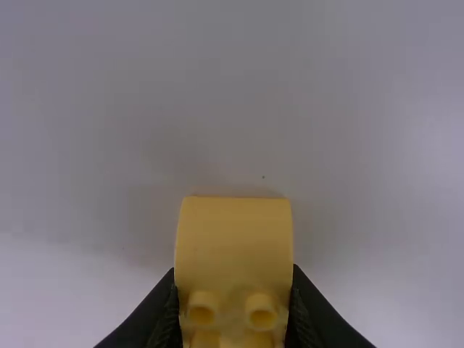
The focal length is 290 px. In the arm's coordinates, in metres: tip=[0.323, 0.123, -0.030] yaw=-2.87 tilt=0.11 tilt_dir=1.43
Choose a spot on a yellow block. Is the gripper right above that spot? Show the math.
Yellow block: at (235, 239)
Spot straight below the gripper: (234, 281)
Offset right in the picture ≈ 0.000 m
Offset up in the picture ≈ 0.024 m
Picture right, in the arm's axes = (cos(yaw), sin(yaw)) = (cos(-2.87), sin(-2.87)) = (-0.963, -0.268)
Picture up, in the arm's axes = (-sin(yaw), cos(yaw)) = (0.268, -0.963)
Move = offset right × picture right + offset up × picture up = 0.000 × (-0.963, -0.268) + 0.024 × (0.268, -0.963) = (0.006, -0.023) m
New position = tip + move = (0.323, 0.123) + (0.006, -0.023) = (0.329, 0.100) m
Distance to move = √(0.006² + (-0.023)²) = 0.024 m
Lined up (within 0.02 m)? 0.024 ≥ 0.02, so no
